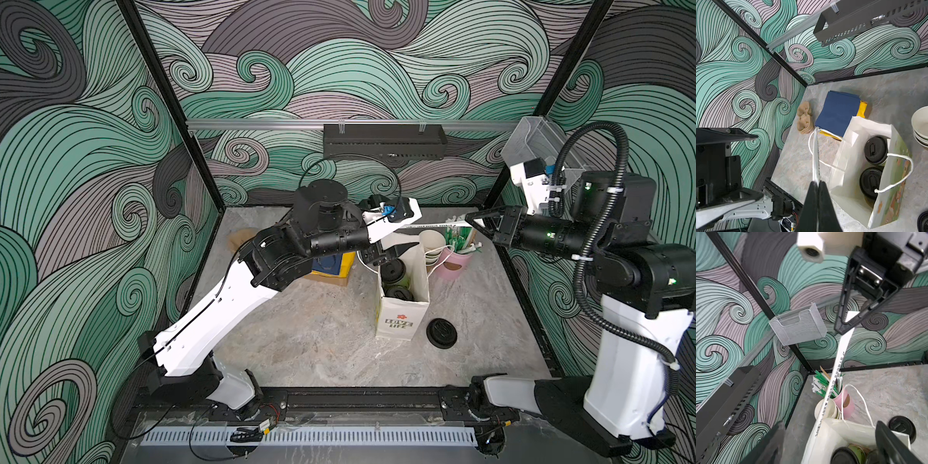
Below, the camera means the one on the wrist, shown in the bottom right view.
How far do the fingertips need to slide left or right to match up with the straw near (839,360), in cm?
Right 1.5 centimetres
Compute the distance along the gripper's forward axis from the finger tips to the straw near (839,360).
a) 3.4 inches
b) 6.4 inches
a) 3.4 inches
